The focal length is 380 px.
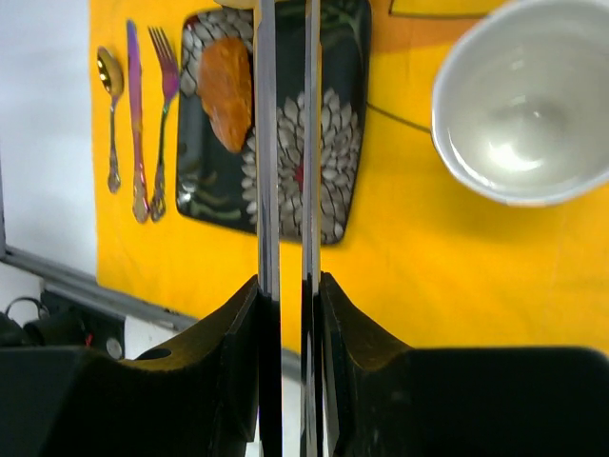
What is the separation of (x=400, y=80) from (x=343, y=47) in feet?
0.165

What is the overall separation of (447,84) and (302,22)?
176 mm

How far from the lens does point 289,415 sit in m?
0.370

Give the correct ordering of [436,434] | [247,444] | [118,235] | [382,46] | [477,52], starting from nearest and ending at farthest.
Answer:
1. [436,434]
2. [247,444]
3. [477,52]
4. [382,46]
5. [118,235]

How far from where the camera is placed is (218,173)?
1.205 ft

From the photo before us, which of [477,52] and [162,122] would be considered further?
[162,122]

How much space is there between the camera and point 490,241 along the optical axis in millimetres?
263

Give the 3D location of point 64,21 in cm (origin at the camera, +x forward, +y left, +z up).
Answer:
(47.6, 31.0, 26.9)

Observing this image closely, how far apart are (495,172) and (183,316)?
353 millimetres

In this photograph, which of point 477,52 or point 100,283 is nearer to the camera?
point 477,52

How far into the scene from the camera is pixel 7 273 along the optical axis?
2.082 feet

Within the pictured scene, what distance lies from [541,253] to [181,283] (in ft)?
1.148

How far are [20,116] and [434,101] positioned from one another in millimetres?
635

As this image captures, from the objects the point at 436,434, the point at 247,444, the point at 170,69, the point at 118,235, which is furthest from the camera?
the point at 118,235

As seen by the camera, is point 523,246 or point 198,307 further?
point 198,307

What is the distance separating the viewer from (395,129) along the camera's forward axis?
285mm

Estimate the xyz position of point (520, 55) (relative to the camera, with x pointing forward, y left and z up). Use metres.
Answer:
(0.173, -0.100, 0.082)

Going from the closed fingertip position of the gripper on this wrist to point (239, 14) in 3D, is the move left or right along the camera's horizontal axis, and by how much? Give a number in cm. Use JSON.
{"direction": "left", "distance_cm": 5.2}

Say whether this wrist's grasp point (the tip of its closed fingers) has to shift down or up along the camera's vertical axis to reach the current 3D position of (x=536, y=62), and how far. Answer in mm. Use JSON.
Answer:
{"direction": "up", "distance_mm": 100}

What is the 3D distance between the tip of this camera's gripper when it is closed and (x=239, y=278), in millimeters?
241

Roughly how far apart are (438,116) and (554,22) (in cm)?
5.5

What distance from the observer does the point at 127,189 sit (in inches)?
17.83

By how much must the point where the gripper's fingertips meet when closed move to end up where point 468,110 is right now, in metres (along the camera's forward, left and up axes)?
(0.061, -0.096, 0.087)

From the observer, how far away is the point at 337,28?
0.285 m

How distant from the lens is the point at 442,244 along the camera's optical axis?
0.917 ft

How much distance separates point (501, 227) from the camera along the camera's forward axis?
25.8 cm

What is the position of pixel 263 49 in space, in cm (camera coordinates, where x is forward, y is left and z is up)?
(12.5, 1.4, 6.0)
